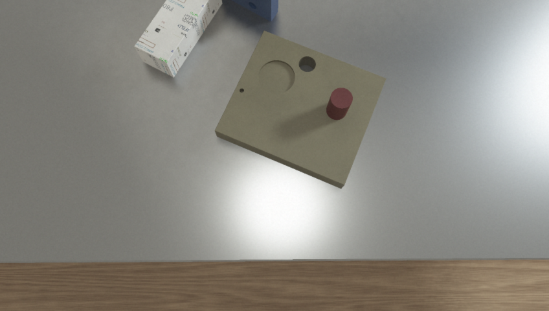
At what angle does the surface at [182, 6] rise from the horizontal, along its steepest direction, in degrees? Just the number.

0

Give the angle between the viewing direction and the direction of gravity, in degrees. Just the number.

15

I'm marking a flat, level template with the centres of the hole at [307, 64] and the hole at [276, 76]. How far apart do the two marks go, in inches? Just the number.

2

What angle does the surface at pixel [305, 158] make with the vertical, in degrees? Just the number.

90

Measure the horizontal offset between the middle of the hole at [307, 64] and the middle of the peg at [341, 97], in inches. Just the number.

3

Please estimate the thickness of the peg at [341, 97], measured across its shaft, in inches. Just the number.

1

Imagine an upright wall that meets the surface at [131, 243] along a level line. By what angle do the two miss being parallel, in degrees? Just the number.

90

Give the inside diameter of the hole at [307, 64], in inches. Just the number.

1

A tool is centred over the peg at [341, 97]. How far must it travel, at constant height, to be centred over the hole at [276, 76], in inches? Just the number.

4

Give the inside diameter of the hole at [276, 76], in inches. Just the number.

2

